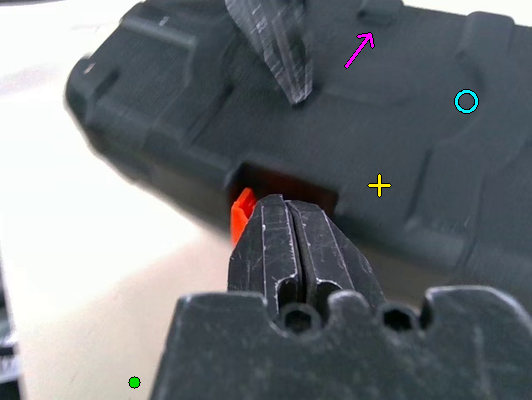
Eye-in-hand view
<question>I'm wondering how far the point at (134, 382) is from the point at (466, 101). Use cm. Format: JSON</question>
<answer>{"answer_cm": 17.2}</answer>
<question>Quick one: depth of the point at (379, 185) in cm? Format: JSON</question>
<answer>{"answer_cm": 10.4}</answer>
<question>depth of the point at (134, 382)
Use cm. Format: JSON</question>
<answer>{"answer_cm": 13.6}</answer>
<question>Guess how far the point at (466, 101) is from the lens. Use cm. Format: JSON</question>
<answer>{"answer_cm": 12.1}</answer>
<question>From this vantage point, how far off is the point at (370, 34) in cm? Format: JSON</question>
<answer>{"answer_cm": 14.5}</answer>
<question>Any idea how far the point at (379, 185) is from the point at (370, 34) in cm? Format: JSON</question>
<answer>{"answer_cm": 8.0}</answer>
